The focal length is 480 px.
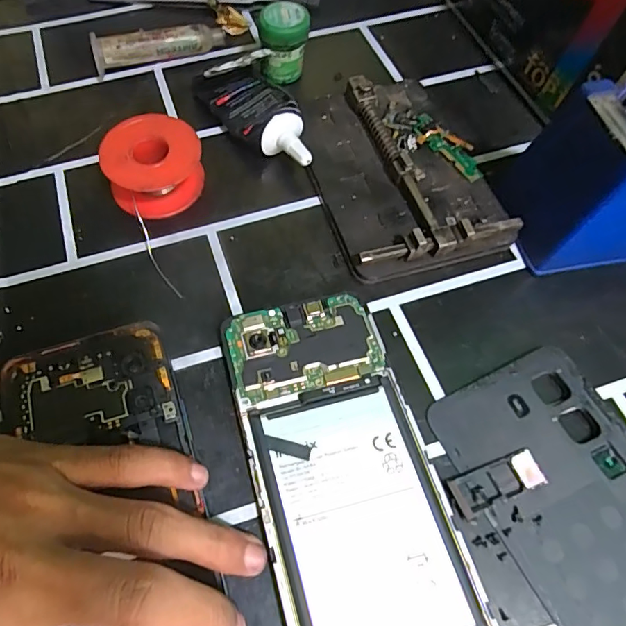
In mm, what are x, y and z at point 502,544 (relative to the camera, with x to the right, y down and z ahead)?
(72, 90, 209)

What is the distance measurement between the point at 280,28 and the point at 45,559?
11.23 inches

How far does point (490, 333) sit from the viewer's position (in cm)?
25.0

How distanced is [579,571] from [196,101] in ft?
1.008

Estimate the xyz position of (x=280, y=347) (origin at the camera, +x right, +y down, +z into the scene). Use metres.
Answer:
(-0.017, 0.015, 0.227)

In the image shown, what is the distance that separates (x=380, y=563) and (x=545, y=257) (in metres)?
0.163

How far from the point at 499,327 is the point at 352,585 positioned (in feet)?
0.446

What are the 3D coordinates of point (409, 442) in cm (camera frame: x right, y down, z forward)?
(3.8, 5.4, 21.5)

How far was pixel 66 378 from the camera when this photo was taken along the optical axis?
20.9cm

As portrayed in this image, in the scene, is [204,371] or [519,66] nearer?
[204,371]

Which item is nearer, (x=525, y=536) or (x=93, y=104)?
(x=525, y=536)

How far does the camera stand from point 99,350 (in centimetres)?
21.6

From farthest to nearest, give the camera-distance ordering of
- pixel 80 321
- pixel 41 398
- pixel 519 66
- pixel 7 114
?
pixel 519 66, pixel 7 114, pixel 80 321, pixel 41 398

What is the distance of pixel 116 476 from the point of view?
0.175 metres

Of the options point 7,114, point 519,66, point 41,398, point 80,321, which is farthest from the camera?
point 519,66

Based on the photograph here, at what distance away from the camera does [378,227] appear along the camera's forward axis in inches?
10.30

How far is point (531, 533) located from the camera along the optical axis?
21.2cm

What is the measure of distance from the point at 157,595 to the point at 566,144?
0.810 ft

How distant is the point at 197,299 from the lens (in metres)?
0.237

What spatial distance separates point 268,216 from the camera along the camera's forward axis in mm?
266

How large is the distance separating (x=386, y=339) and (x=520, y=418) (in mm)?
65

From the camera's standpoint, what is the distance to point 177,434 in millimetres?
209
